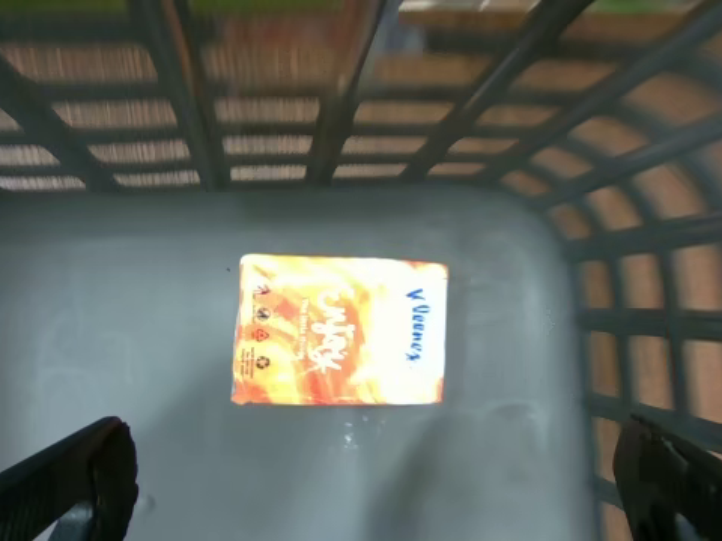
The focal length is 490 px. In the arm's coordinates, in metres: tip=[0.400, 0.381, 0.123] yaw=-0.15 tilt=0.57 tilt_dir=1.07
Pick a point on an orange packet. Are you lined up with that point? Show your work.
Orange packet: at (342, 331)
Spot straight below the gripper: (323, 382)
Error right in the picture ≈ 0.006 m
Error up in the picture ≈ 0.018 m
Picture right, in the arm's axes = (cos(yaw), sin(yaw)) = (cos(-0.15), sin(-0.15)) = (0.989, -0.149)
Picture up, in the arm's axes = (-sin(yaw), cos(yaw)) = (0.149, 0.989)
Move = error right × picture right + error up × picture up = 0.006 × (0.989, -0.149) + 0.018 × (0.149, 0.989) = (0.009, 0.017) m
New position = tip + move = (0.400, 0.381) + (0.009, 0.017) = (0.409, 0.398) m
Distance to move = √(0.009² + 0.017²) = 0.019 m
Lined up (within 0.02 m)? 0.019 < 0.02, so yes
